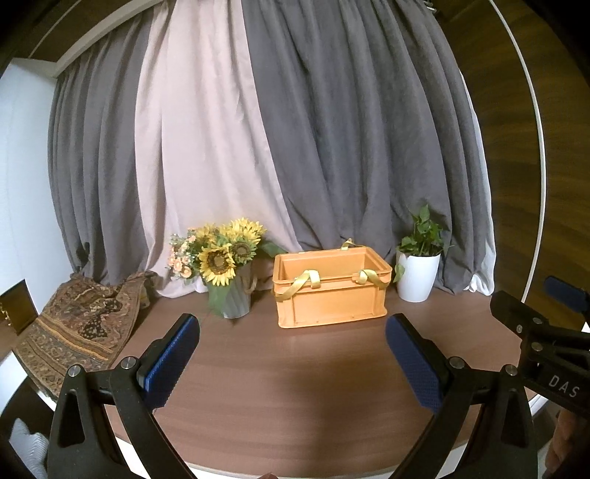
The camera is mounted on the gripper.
> Is the spot at pixel (x=398, y=369) farther from the camera than the spot at pixel (x=205, y=66), or is it the other way around?
The spot at pixel (x=205, y=66).
> Find the depth of the brown table located at (x=295, y=387). (in mm) Roughly is fine.
381 millimetres.
> In this image, which is closer: the spot at pixel (x=349, y=421) or the orange crate located at (x=331, y=292)?
The spot at pixel (x=349, y=421).
> The spot at pixel (x=430, y=245) is how far from the camera? (in mm) Roughly is fine.
566 millimetres.
> Check which of the white plant pot located at (x=418, y=276) and the spot at pixel (x=265, y=386) is farther from the camera.
The white plant pot located at (x=418, y=276).
> Along the viewing direction, how far away is the spot at pixel (x=285, y=139)? (in mm) Roughly is fine.
609 millimetres.
